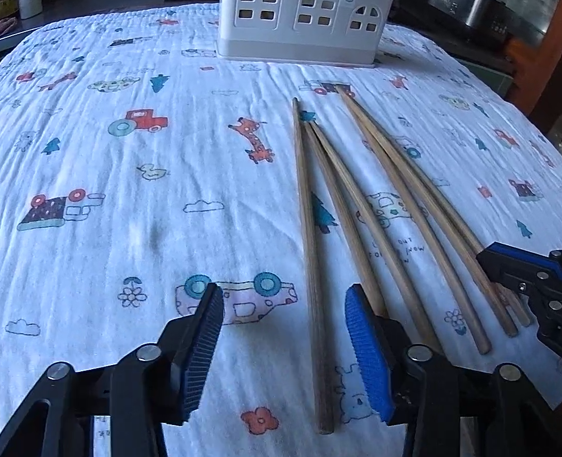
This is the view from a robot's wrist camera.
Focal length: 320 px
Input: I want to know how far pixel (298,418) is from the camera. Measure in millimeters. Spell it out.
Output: One hundred twelve millimetres
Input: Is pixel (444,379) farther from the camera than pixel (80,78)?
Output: No
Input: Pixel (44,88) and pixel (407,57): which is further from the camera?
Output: Pixel (407,57)
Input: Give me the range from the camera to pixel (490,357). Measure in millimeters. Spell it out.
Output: One hundred thirty-four millimetres
